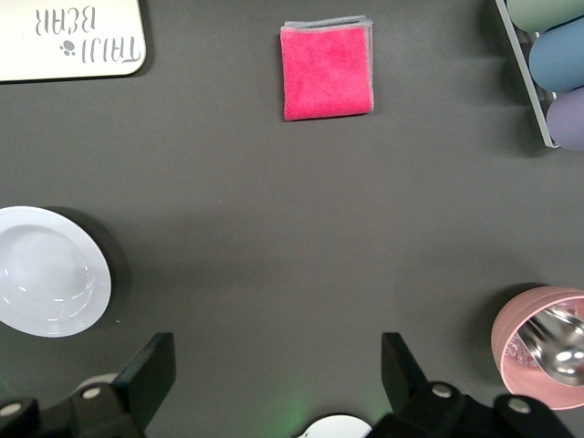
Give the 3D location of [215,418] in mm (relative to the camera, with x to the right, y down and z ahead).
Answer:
(-145, 363, 642)

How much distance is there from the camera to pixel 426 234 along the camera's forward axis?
1.771ft

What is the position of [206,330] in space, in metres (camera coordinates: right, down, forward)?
(-0.148, 0.186, 0.591)

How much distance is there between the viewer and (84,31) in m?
0.462

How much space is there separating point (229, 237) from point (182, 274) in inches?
3.98

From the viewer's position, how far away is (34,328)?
1.858 ft

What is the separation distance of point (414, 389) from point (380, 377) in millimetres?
554

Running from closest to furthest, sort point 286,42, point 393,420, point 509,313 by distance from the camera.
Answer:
1. point 393,420
2. point 286,42
3. point 509,313

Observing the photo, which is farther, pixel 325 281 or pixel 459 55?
pixel 325 281

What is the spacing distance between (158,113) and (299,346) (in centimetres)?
42.7

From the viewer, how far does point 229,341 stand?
596 mm

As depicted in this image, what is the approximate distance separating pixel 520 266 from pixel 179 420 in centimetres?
64.8

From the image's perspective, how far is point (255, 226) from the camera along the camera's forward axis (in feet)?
1.770

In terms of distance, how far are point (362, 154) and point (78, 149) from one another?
0.411 metres

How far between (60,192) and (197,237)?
215mm

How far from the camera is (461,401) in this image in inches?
3.95

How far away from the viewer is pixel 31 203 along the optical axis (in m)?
0.534

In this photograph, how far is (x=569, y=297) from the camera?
1.532 feet

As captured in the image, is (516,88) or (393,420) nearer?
(393,420)

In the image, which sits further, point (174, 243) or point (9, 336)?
point (9, 336)

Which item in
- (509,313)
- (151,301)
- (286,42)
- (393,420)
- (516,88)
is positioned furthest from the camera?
(151,301)

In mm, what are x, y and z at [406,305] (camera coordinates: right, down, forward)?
(181, 138, 573)

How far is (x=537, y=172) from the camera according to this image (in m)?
0.512
